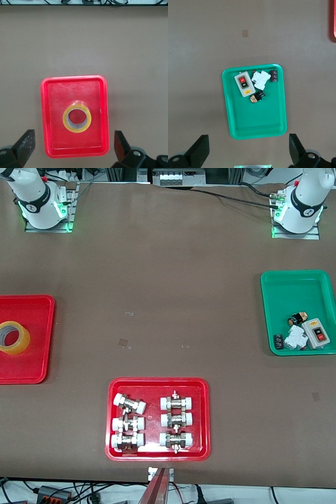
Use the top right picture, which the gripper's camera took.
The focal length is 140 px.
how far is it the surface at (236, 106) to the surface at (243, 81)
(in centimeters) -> 13.9
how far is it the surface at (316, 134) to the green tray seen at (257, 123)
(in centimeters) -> 29.3
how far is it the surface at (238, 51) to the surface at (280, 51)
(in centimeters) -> 18.4
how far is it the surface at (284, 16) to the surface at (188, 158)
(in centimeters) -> 61.1
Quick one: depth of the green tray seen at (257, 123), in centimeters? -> 64.6
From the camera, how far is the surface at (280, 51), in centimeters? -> 59.6
